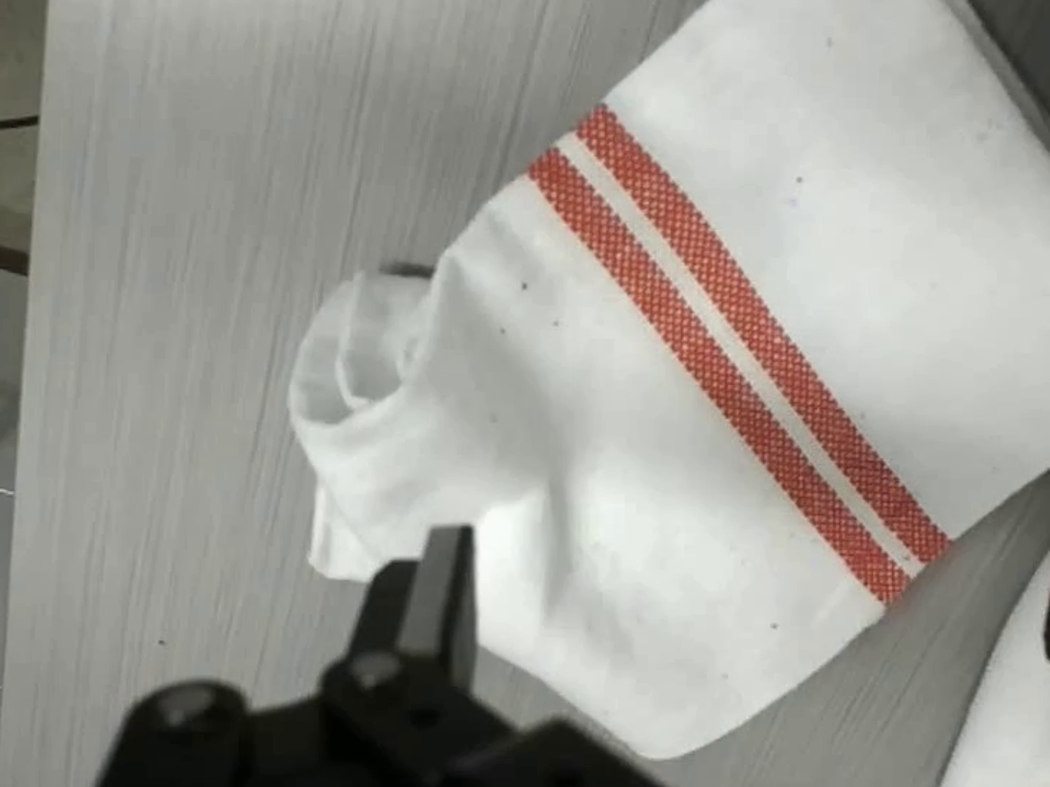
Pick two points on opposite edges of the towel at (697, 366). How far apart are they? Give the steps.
Physical size ≈ 14.0 cm
Edges: (544, 154), (878, 618)
Apparent size = √((878 - 544)² + (618 - 154)²) = 572 px
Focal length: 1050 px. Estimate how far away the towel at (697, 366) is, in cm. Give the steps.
Distance from the camera = focal length · physical size / apparent size = 1050 · 14.0 / 572 = 25.7 cm
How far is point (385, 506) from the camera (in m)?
0.221
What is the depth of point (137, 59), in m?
0.247
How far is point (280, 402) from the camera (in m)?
0.285
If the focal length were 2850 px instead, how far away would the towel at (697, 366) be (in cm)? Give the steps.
Distance from the camera = focal length · physical size / apparent size = 2850 · 14.0 / 572 = 69.8 cm
